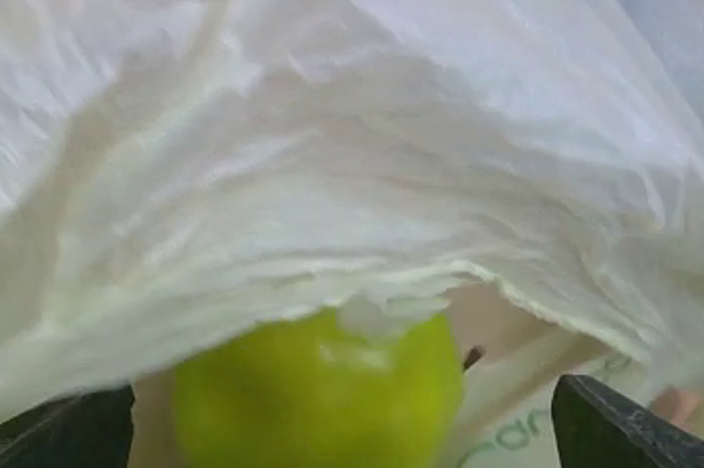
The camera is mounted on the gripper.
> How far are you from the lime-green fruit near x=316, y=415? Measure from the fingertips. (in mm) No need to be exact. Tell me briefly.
30 mm from the fingertips.
